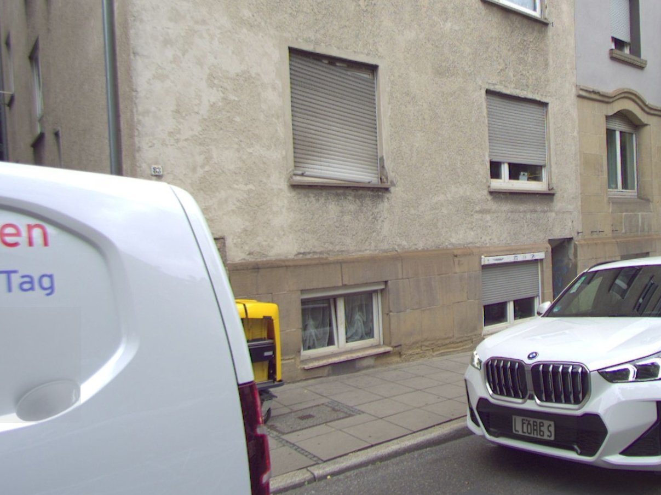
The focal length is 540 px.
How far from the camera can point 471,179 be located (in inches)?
348

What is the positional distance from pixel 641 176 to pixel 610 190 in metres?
1.82

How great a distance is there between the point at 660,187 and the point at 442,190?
7.64 m

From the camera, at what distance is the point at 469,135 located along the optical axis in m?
8.81

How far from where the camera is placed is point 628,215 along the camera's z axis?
11.8 m

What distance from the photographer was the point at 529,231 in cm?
965

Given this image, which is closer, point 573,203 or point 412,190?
point 412,190

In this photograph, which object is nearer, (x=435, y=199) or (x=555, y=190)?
(x=435, y=199)

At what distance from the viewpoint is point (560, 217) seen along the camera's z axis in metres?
10.2

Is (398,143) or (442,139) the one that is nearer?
(398,143)

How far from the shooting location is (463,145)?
8736mm

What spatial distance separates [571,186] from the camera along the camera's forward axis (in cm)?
1045

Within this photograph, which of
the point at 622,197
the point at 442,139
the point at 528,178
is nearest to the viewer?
the point at 442,139

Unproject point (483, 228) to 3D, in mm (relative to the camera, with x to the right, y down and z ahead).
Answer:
(2635, -314, 8978)

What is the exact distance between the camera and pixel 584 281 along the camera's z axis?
5260mm

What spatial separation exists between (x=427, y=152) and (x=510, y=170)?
2164 mm

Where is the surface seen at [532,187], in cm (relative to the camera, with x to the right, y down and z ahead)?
(377, -106, 969)

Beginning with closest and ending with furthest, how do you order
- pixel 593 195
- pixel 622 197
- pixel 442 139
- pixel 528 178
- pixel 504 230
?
pixel 442 139 < pixel 504 230 < pixel 528 178 < pixel 593 195 < pixel 622 197

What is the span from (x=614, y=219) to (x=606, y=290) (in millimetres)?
6666

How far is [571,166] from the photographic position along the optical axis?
34.4ft

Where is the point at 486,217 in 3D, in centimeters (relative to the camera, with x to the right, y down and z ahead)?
(271, -48, 903)

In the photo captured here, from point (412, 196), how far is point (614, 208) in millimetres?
6001

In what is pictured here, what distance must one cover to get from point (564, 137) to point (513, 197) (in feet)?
6.79
